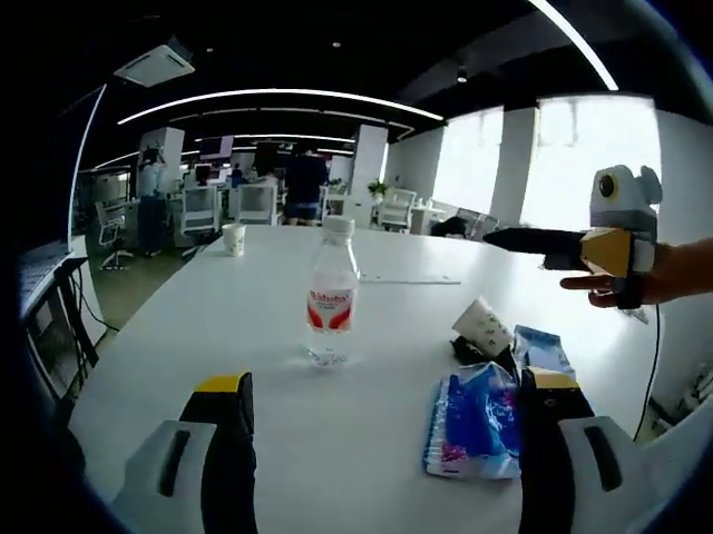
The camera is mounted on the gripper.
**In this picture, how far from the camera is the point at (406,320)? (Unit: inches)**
15.8 inches.

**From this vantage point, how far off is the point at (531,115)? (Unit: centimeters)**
203.7 centimeters.

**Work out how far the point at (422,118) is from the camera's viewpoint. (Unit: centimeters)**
428.4 centimeters.

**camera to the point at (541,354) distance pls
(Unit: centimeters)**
30.3 centimeters.

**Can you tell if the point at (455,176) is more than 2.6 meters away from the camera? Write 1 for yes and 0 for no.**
1

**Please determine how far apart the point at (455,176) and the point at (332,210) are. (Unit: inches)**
88.9 inches.

